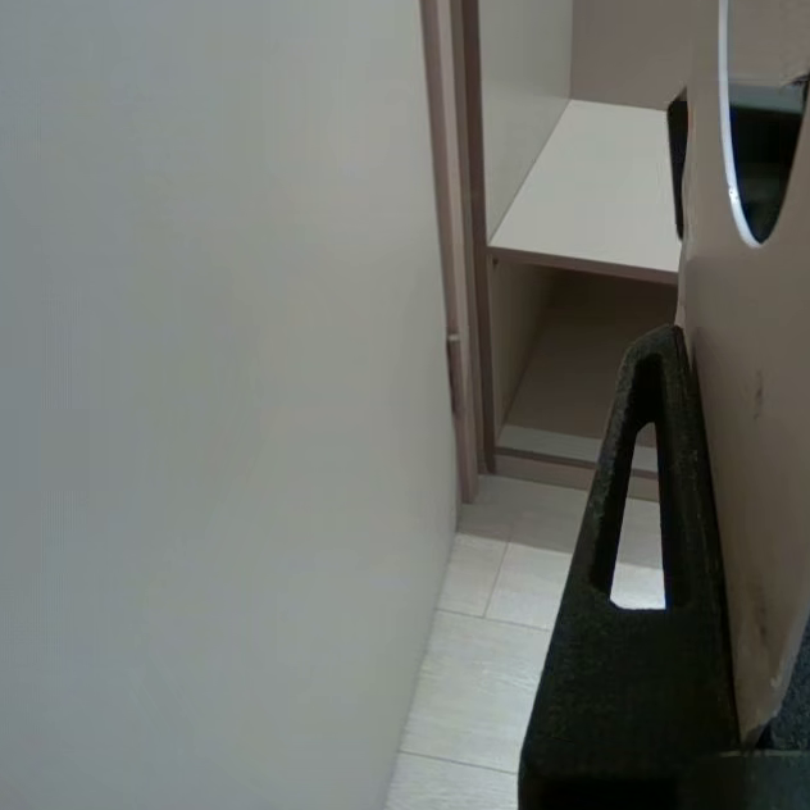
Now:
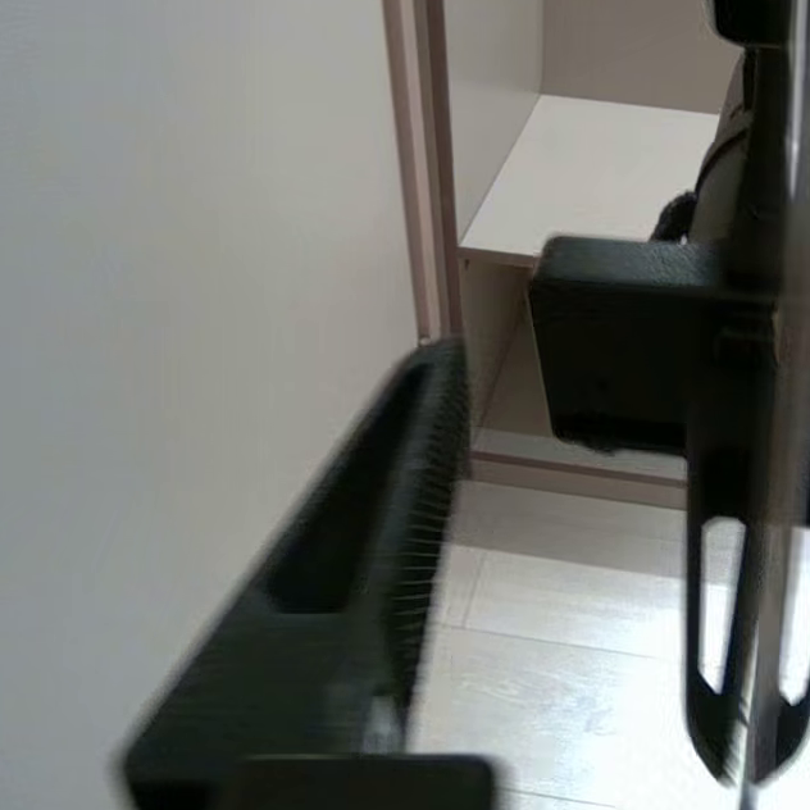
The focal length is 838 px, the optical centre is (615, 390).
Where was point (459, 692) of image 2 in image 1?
[479, 680]
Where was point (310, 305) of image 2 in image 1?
[347, 295]
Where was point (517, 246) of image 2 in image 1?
[545, 248]
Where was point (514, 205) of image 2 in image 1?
[543, 209]
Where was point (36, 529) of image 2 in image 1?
[99, 491]
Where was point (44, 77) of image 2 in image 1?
[119, 71]
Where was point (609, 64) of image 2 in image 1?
[637, 69]
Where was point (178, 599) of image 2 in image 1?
[221, 568]
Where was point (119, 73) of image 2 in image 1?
[183, 69]
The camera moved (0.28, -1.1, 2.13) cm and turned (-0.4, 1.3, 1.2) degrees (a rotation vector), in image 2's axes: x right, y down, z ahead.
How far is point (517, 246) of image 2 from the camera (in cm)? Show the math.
Match in image 1: (545, 248)
Lens distortion: small
Corrected for the turn = (545, 248) rotated by (0.4, -1.3, -1.2) degrees = (523, 243)
Parallax in x = 523 - 517 = 6 px, too small to triangulate
Depth by eye ≈ 106.7 cm
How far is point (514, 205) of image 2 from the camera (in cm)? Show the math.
Match in image 1: (543, 209)
Lens distortion: small
Corrected for the turn = (543, 209) rotated by (0.4, -1.3, -1.2) degrees = (520, 204)
Parallax in x = 520 - 514 = 6 px, too small to triangulate
Depth by eye ≈ 115.0 cm
